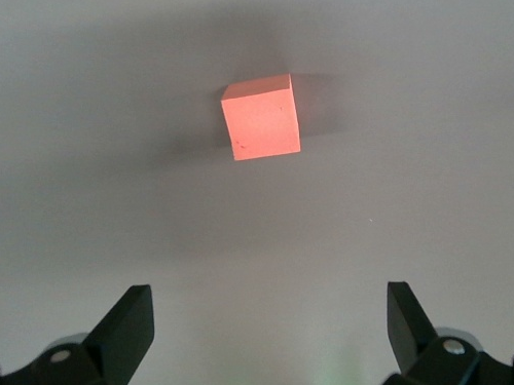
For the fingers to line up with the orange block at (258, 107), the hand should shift 2.1 cm left.
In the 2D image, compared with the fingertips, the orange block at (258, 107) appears higher.
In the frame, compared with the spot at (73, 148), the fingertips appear lower.
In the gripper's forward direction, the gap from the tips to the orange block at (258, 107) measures 19.7 cm.
